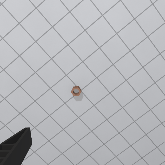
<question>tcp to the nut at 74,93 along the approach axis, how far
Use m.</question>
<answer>0.092 m</answer>
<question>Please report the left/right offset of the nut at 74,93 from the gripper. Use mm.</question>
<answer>Left 37 mm</answer>
